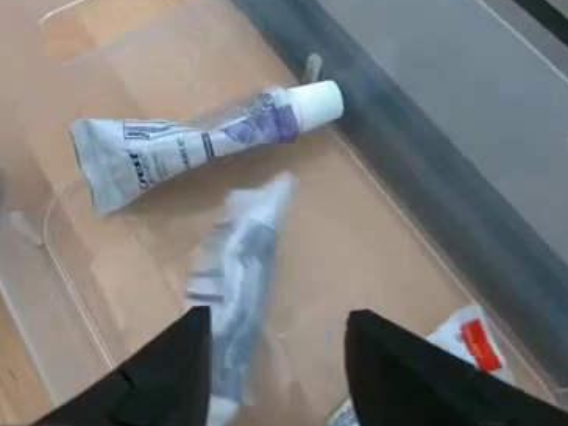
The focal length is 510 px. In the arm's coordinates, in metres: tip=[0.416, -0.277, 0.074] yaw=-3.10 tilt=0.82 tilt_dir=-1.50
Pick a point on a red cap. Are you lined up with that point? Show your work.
Red cap: at (468, 337)
Going straight down, the gripper lands at: (264, 383)
Error right in the image ≈ 0.061 m
Error up in the image ≈ 0.010 m
Image right, in the arm's axes = (cos(yaw), sin(yaw)) = (cos(-3.10), sin(-3.10)) = (-0.999, -0.042)
Image up, in the arm's axes = (-sin(yaw), cos(yaw)) = (0.042, -0.999)
Move = error right × image right + error up × image up = 0.061 × (-0.999, -0.042) + 0.010 × (0.042, -0.999) = (-0.061, -0.013) m
New position = tip + move = (0.416, -0.277) + (-0.061, -0.013) = (0.355, -0.290) m
Length of the move = √((-0.061)² + (-0.013)²) = 0.062 m
Lined up (within 0.02 m)? 0.062 ≥ 0.02, so no
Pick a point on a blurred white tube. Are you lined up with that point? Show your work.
Blurred white tube: at (244, 256)
Going straight down, the gripper lands at: (264, 383)
Error right in the image ≈ -0.006 m
Error up in the image ≈ 0.039 m
Image right, in the arm's axes = (cos(yaw), sin(yaw)) = (cos(-3.10), sin(-3.10)) = (-0.999, -0.042)
Image up, in the arm's axes = (-sin(yaw), cos(yaw)) = (0.042, -0.999)
Move = error right × image right + error up × image up = -0.006 × (-0.999, -0.042) + 0.039 × (0.042, -0.999) = (0.008, -0.039) m
New position = tip + move = (0.416, -0.277) + (0.008, -0.039) = (0.424, -0.316) m
Length of the move = √(0.008² + (-0.039)²) = 0.040 m
Lined up (within 0.02 m)? 0.040 ≥ 0.02, so no
